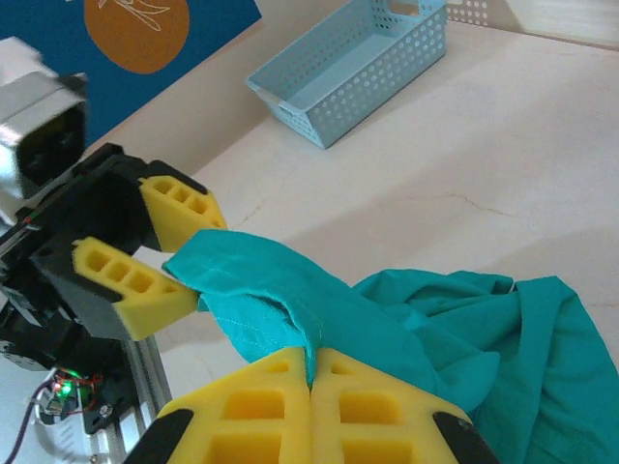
**Question:** How far is the spot at pixel (402, 424) from me, looking through this camera? Give it in inches. Leave out the unit.
**Answer:** 2.4

**Question:** Estimate the camera's range to the cloth seen at (435, 320). Give it in inches. Leave out the unit.
**Answer:** 12.2

**Question:** the camera and the spot at pixel (216, 77) less than 50 in apart? Answer yes or no.
**Answer:** yes

